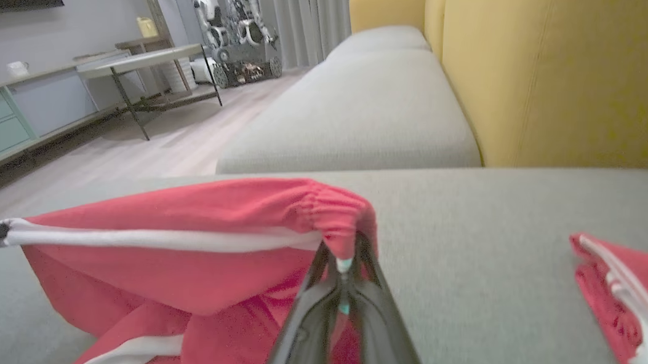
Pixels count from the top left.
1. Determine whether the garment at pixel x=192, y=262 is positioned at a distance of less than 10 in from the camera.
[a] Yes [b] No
a
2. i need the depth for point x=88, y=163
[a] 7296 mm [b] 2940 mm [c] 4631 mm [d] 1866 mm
d
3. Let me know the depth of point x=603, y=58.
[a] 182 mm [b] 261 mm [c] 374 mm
c
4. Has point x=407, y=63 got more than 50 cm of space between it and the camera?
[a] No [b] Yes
b
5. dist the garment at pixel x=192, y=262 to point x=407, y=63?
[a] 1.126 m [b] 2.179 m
a
